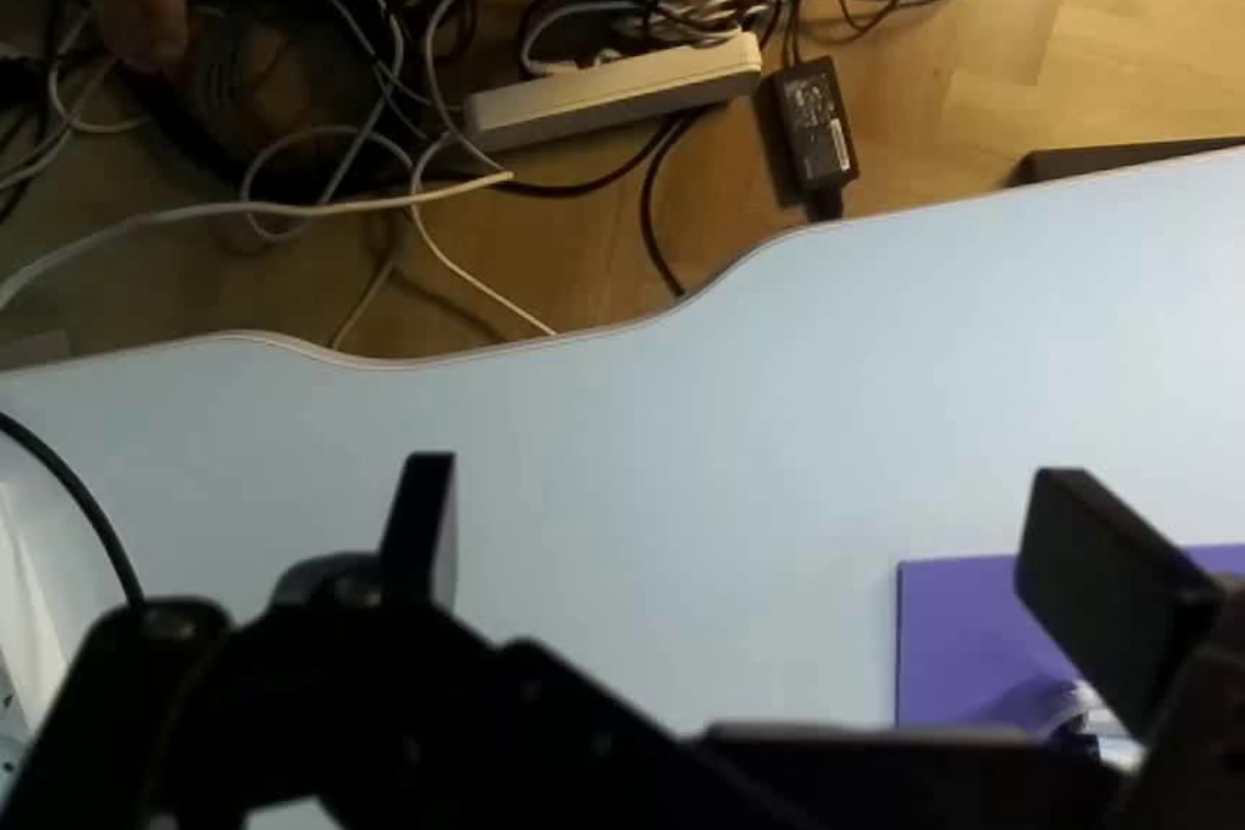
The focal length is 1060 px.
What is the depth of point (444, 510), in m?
0.138
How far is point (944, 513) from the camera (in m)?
0.492
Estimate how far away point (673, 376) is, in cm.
48.5
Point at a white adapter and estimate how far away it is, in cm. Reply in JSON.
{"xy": [686, 77], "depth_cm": 110.3}
